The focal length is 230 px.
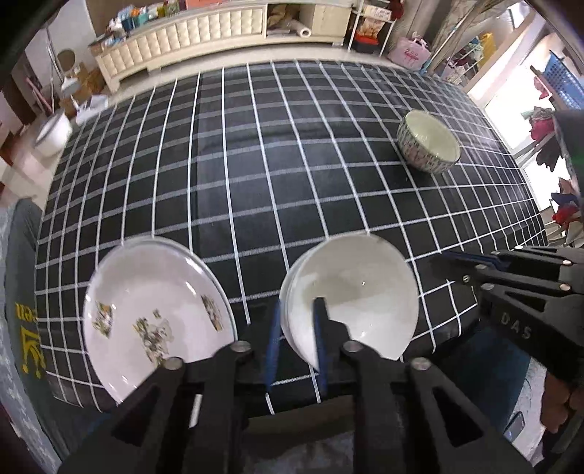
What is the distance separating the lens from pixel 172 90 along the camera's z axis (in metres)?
0.31

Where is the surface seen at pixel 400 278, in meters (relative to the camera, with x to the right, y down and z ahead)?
(0.079, 0.026, 0.154)

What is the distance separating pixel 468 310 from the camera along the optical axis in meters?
0.23

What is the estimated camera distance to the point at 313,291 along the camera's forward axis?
0.16 meters

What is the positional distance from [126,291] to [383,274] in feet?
0.83

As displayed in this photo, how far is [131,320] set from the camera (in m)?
0.18

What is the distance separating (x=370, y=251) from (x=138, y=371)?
0.841 feet

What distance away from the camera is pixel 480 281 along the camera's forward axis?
0.349 feet

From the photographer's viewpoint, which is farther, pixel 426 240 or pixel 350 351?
pixel 426 240

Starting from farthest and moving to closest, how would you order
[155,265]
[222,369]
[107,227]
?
[107,227]
[155,265]
[222,369]

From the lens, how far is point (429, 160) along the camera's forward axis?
0.806 ft

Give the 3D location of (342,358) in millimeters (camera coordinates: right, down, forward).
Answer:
(17, 41, 71)

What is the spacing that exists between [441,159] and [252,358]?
0.31 m

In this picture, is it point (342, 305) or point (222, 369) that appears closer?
point (222, 369)

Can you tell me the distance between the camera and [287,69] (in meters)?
0.34

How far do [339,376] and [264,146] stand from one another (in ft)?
0.92

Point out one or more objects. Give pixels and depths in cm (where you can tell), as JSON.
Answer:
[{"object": "cream bench", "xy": [183, 37]}, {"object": "white grid", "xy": [256, 164], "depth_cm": 26.6}, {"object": "patterned bowl", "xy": [429, 146]}, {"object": "grey seat", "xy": [18, 274]}]

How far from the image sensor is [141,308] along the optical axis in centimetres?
18.7
